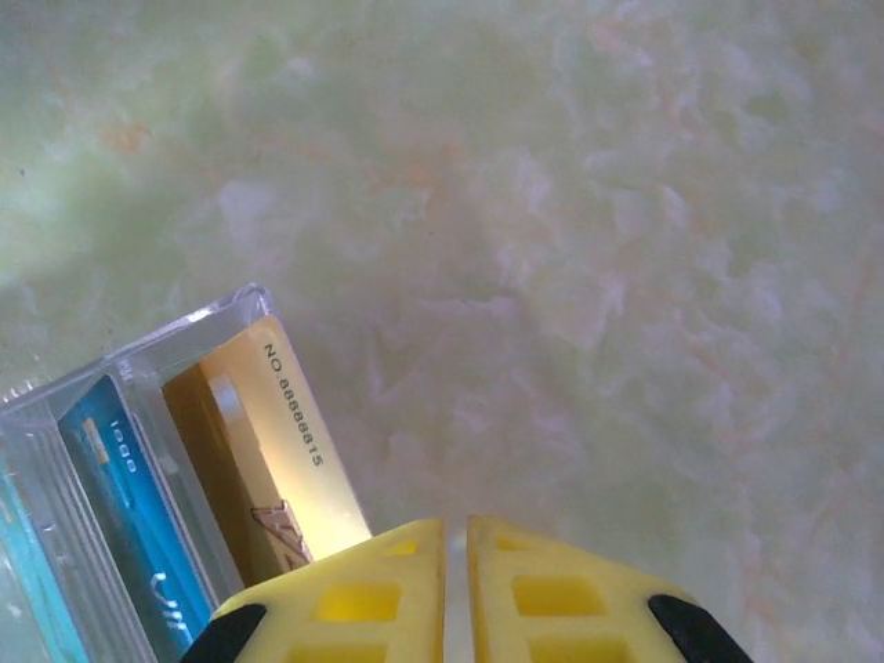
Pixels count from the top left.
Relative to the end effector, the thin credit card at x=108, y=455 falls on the left.
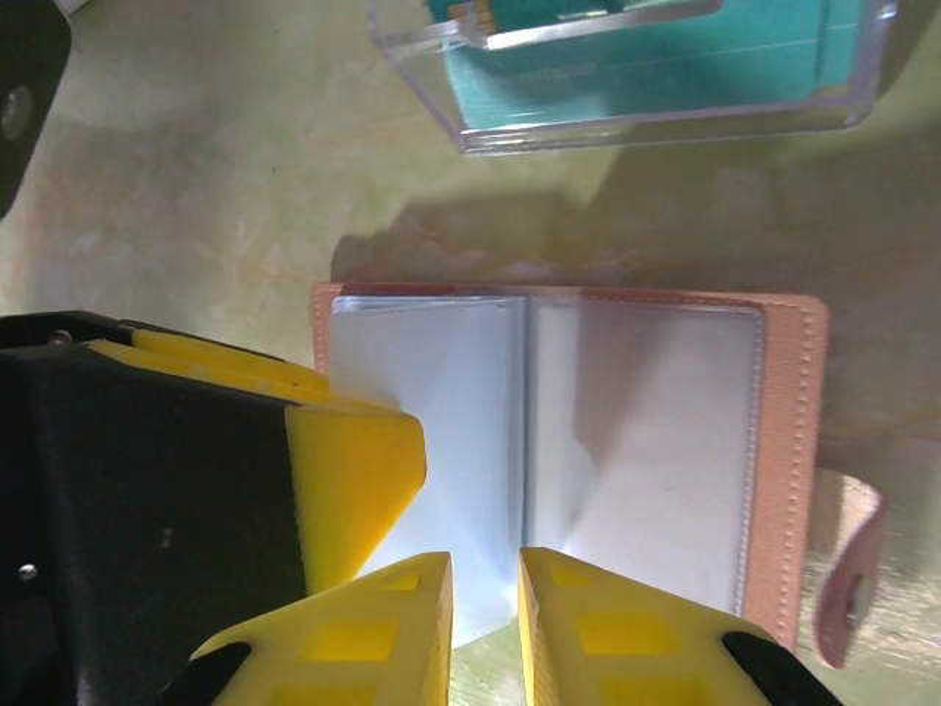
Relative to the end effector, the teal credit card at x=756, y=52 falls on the right.
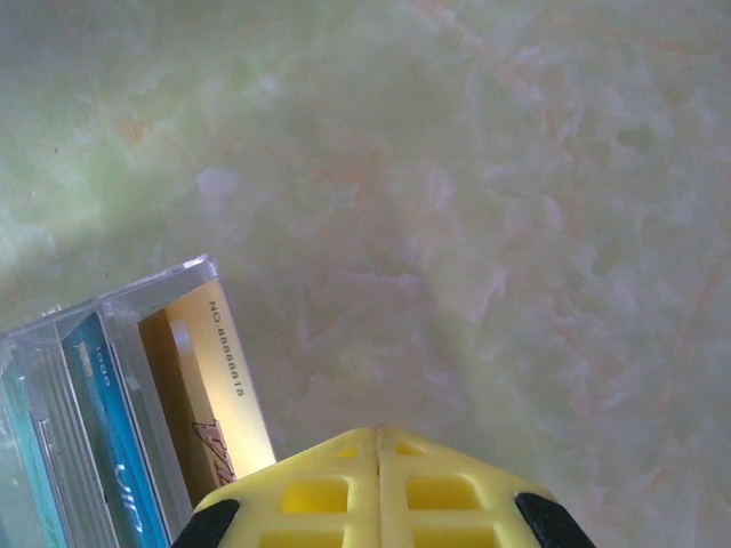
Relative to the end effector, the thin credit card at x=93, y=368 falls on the left.
